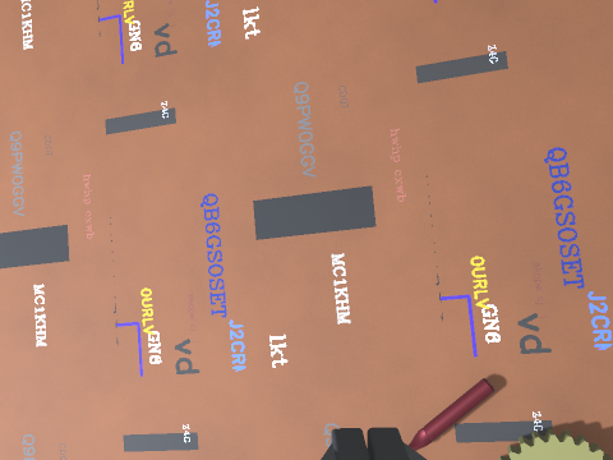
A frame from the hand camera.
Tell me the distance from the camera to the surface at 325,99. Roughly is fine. Estimated at 30 cm.
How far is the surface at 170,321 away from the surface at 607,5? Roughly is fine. I'd say 24 cm.
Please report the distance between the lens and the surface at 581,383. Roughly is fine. Estimated at 27 cm.
